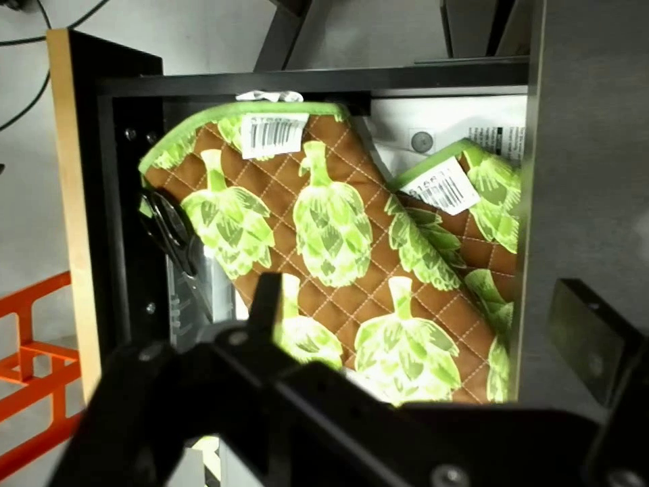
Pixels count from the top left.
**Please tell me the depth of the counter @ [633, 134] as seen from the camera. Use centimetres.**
20.9

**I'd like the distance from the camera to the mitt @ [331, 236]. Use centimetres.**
36.0

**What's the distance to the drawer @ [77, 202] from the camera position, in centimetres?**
36.5

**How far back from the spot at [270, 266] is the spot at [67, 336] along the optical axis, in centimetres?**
102.5

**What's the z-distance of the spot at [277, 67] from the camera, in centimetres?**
108.3

